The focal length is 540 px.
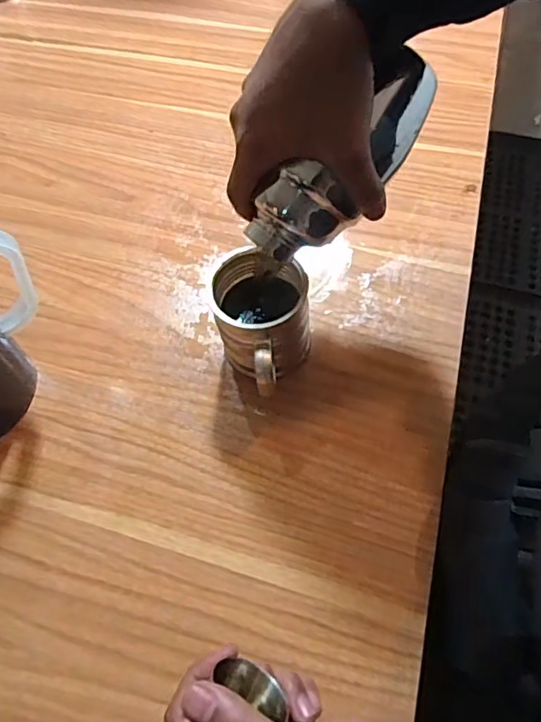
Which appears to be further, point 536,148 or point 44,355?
point 536,148

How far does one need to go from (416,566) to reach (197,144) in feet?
1.55

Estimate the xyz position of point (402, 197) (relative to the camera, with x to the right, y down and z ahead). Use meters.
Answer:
(0.135, -0.168, 0.529)

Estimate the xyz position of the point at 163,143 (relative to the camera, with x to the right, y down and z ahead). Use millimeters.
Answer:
(-123, -251, 592)

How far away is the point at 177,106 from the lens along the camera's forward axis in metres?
0.62

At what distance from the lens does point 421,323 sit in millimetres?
465

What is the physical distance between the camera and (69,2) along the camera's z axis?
2.467 feet

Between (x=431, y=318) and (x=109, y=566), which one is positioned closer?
(x=109, y=566)

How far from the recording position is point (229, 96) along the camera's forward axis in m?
0.62

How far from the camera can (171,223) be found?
540 mm

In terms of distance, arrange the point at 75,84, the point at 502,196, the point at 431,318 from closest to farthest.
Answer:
the point at 431,318, the point at 75,84, the point at 502,196

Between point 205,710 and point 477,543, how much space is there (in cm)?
17.1

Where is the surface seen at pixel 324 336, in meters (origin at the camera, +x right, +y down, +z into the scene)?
(0.047, -0.024, 0.467)

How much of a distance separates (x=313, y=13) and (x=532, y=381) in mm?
1439

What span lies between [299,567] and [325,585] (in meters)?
0.02

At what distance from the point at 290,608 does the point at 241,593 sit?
34mm

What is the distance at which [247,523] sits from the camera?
1.338ft

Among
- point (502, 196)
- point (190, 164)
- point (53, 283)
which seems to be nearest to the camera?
point (53, 283)

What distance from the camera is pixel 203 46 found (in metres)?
0.67

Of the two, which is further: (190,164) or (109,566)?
(190,164)

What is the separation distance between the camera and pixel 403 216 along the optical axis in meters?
0.52

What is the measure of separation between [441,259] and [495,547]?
266mm

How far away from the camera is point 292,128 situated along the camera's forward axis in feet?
0.97
